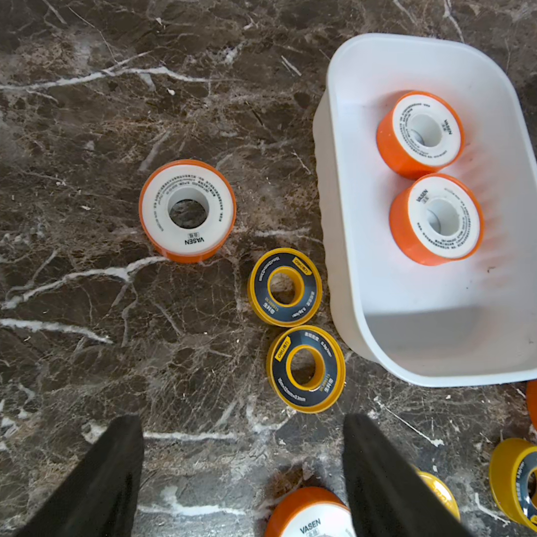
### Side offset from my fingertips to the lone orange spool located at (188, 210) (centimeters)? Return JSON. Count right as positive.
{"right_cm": -4.2}

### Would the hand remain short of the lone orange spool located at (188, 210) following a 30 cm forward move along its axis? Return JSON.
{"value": false}

